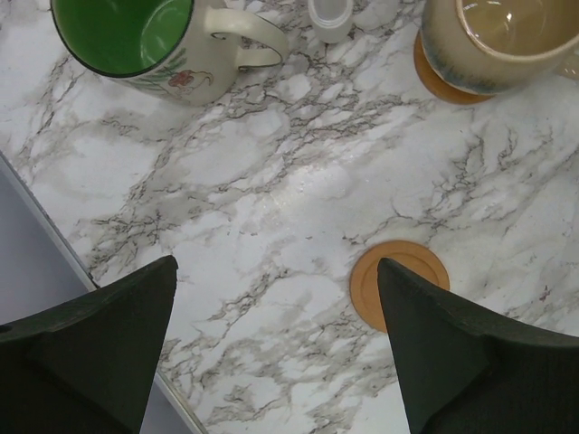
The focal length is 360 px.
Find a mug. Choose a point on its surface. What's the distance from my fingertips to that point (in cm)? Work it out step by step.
Where the fingertips would meet: pixel (276, 266), depth ≈ 14.9 cm
Mug: pixel (175, 50), depth ≈ 22.5 cm
Forward = object depth − fingertip depth = 22.5 − 14.9 = 7.6 cm
Right of the fingertips ≈ -6.8 cm
Down from the fingertips ≈ -12.8 cm
Total distance = √(forward² + right² + down²) = √(7.6² + (-6.8)² + (-12.8)²) = 16.4 cm
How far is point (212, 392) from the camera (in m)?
0.378
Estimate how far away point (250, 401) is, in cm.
37.3
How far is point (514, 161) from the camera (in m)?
0.304
